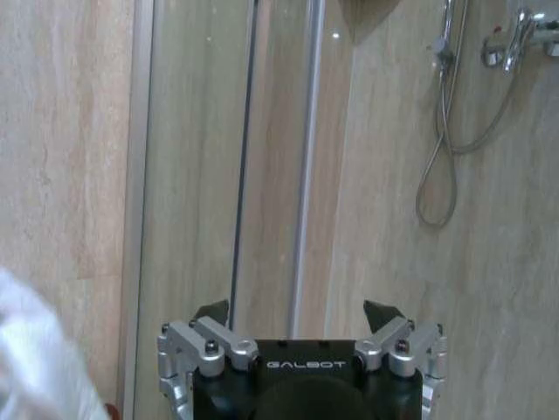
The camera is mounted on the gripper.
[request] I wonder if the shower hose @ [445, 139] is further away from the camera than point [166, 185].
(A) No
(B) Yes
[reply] (B)
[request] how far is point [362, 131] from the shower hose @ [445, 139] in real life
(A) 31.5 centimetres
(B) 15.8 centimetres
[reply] (A)
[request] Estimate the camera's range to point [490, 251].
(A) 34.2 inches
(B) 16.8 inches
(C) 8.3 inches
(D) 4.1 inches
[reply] (A)
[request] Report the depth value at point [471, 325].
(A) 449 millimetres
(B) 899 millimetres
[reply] (B)
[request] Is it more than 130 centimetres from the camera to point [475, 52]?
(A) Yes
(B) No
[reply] (B)
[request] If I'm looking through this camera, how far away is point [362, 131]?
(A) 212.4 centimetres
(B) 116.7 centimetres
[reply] (B)
